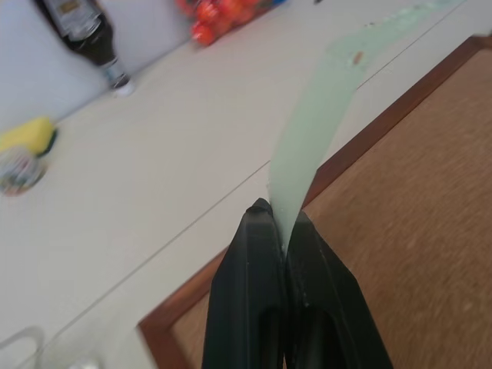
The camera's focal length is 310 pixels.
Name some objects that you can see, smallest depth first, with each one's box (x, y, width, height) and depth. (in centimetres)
cork board: [306, 50, 186, 319]; 19.4 cm
dark glass bottle: [33, 0, 100, 95]; 41.7 cm

